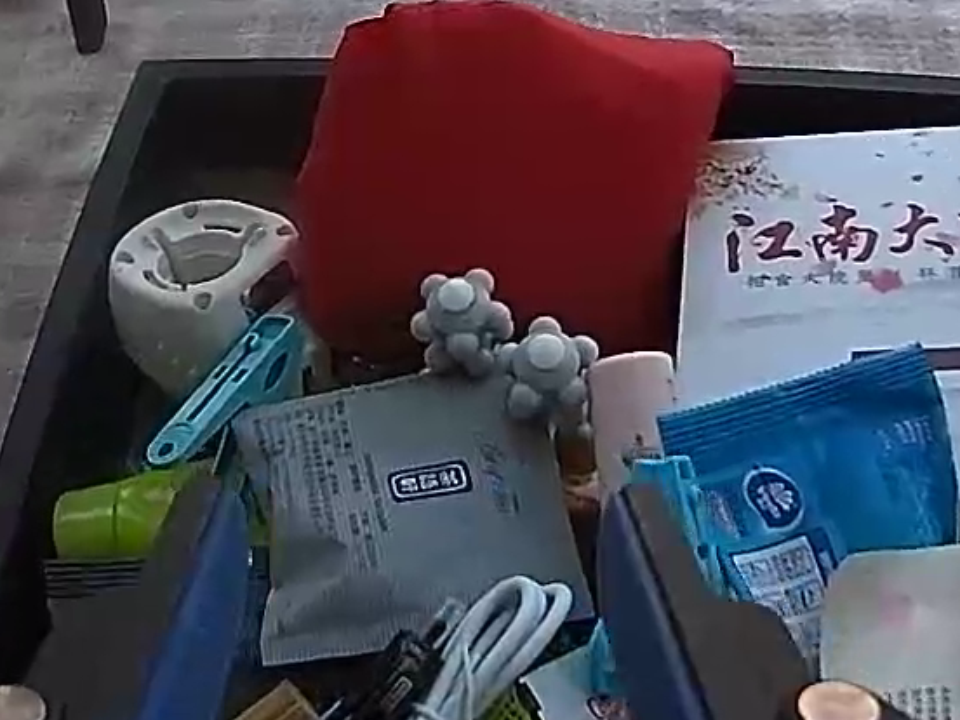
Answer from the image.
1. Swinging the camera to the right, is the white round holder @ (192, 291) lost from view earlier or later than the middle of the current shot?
earlier
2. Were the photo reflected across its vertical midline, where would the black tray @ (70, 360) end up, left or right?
right
